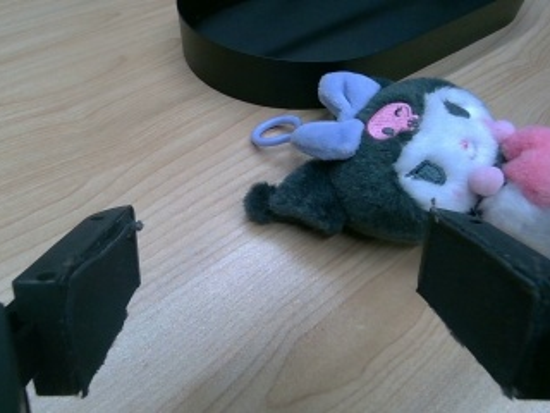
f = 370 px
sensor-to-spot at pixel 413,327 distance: 14 cm
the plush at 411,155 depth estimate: 14 cm
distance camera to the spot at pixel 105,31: 26 cm
